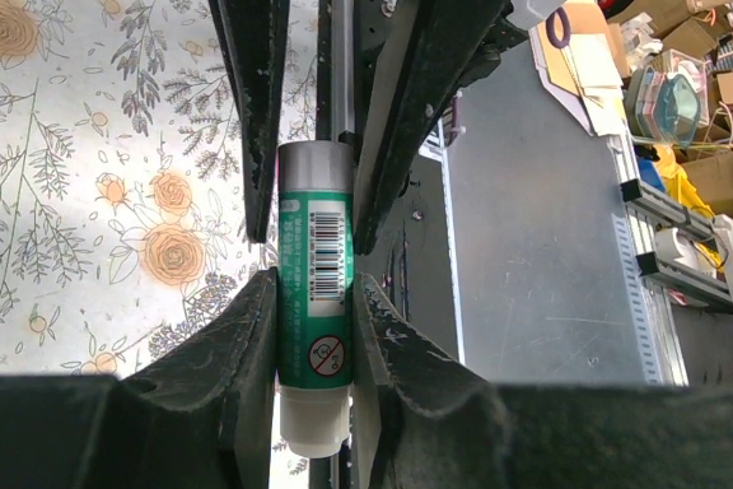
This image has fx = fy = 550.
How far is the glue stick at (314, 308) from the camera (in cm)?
13.4
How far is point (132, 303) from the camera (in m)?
0.323
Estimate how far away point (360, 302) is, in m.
0.117
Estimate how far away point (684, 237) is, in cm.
85.3
